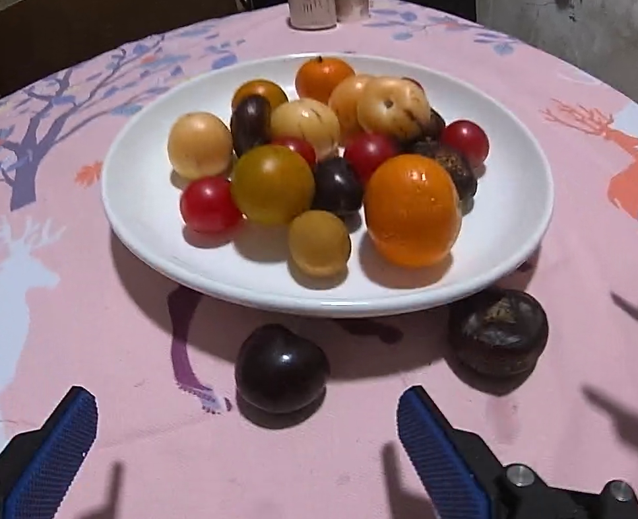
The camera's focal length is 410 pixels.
> Checking: how far is the can near <309, 0> from my camera right now, in cm?
47
> Of the dark brown fruit near <498, 333> and the white plate near <146, 205>, which one is farther from the camera?
white plate
> camera to the dark plum near <280, 367> distance pls
Measure in cm.
13
> hey which is further back, the spot at pixel <521, 9> or the spot at pixel <300, 82>
spot at pixel <521, 9>
> What's the z-distance of the spot at pixel <266, 20> from the camera, in cm?
55
